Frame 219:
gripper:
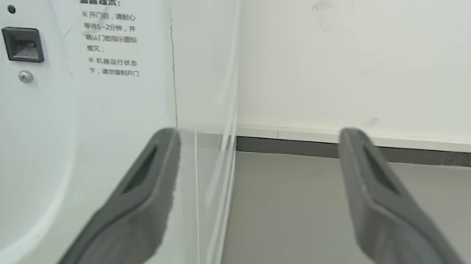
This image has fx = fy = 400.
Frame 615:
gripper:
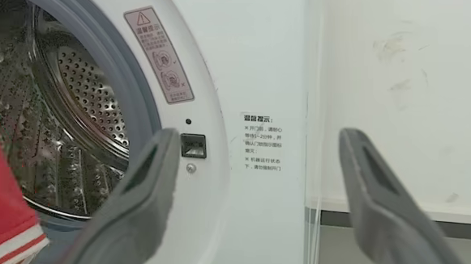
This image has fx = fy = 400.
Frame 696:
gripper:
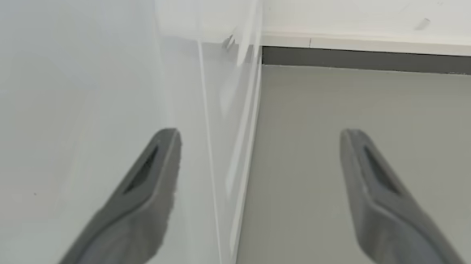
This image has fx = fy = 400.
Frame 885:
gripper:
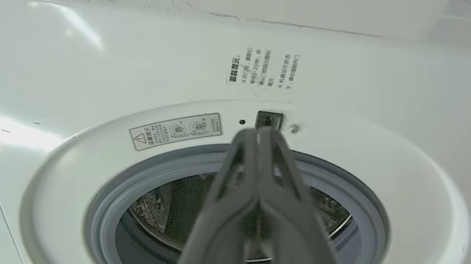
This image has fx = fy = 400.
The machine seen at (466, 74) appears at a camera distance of 28.5 centimetres.
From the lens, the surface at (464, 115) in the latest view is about 31.0 centimetres away.
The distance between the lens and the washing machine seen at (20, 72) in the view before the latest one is 16.7 centimetres.
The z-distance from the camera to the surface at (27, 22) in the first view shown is 25.0 centimetres.
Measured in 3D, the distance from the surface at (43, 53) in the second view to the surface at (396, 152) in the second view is 79.3 centimetres.
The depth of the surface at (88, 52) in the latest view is 28.3 centimetres.
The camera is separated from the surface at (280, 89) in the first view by 90.5 centimetres.
